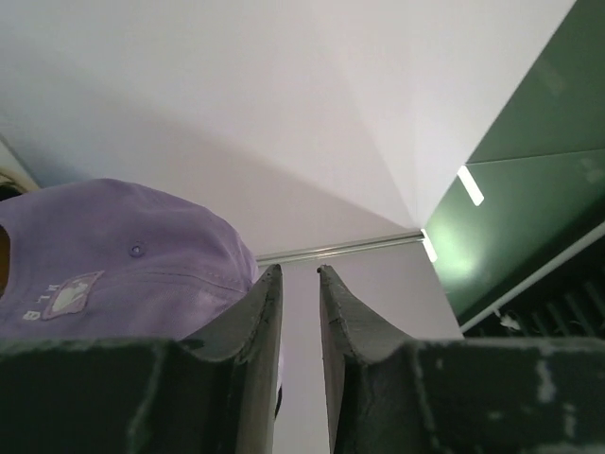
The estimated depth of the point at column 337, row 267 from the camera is one hundred fourteen centimetres.
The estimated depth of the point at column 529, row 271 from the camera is two hundred four centimetres.
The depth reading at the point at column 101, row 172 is seventy centimetres.
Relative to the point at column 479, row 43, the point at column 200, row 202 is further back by twenty-four centimetres.
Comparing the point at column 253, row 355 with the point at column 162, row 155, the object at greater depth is the point at column 162, row 155.
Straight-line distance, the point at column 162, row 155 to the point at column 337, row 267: sixty-four centimetres.
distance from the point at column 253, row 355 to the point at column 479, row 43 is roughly seventy centimetres
